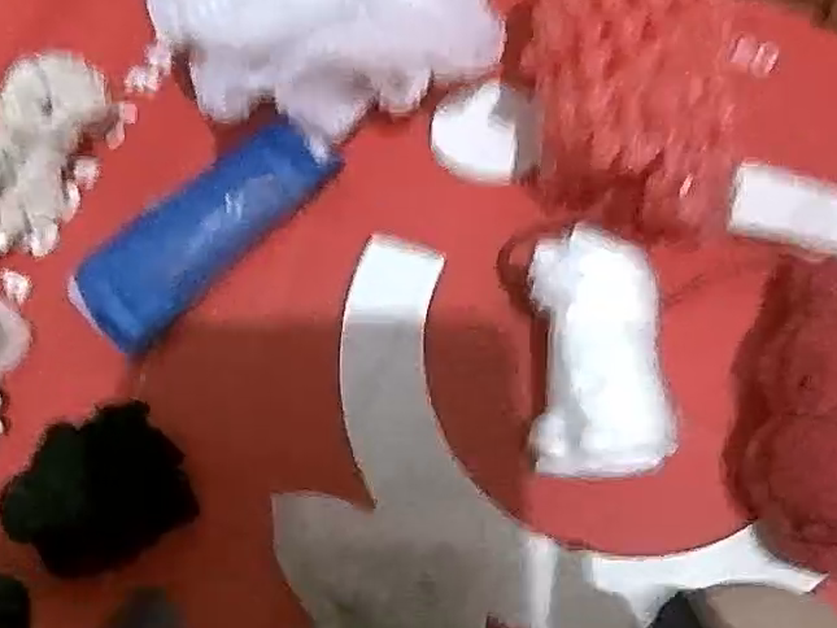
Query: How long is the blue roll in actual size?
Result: 72 millimeters.
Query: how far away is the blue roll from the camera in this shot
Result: Estimated at 190 millimeters.
